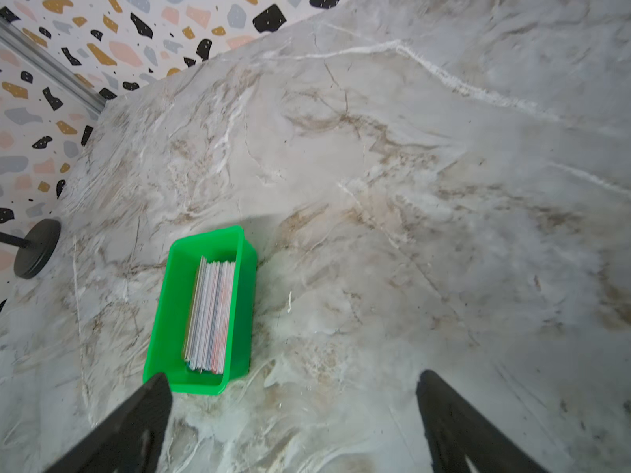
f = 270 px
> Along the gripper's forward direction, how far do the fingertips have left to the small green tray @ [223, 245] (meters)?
around 0.174 meters
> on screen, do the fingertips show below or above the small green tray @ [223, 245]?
below
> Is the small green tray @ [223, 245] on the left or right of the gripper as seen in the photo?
left
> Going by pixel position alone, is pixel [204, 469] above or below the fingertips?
below
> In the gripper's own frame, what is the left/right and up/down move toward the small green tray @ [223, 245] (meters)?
0.075 meters to the left and 0.041 meters down
